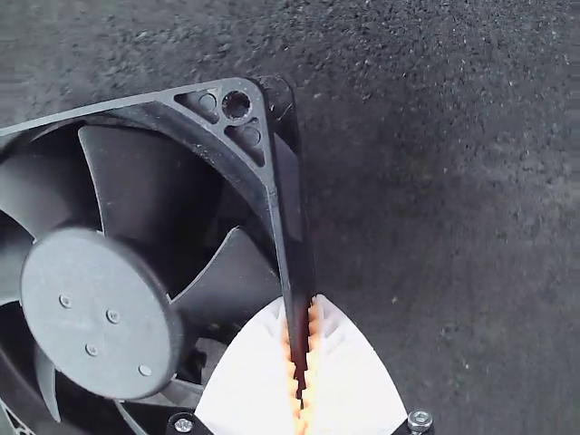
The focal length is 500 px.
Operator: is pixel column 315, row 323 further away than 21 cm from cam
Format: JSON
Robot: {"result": false}
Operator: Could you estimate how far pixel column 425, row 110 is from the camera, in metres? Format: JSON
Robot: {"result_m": 0.125}
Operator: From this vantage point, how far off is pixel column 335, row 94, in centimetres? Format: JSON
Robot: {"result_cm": 12.7}
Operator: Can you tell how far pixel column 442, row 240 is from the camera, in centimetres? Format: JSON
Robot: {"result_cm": 13.9}
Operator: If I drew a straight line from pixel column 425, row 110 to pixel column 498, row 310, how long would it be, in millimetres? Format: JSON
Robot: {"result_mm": 67}
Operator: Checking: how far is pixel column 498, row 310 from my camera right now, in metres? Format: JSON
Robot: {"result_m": 0.144}
